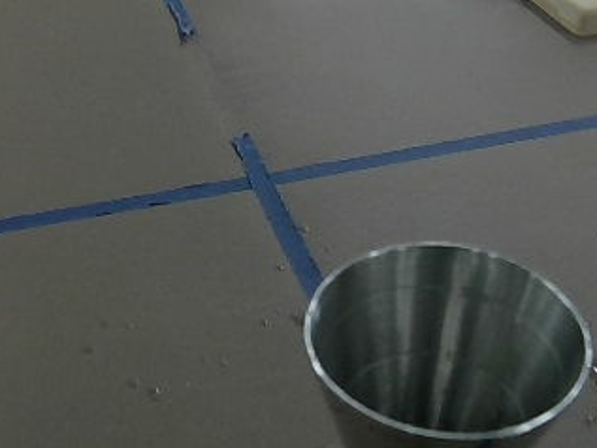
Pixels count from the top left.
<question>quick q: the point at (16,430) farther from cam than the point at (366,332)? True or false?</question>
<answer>true</answer>
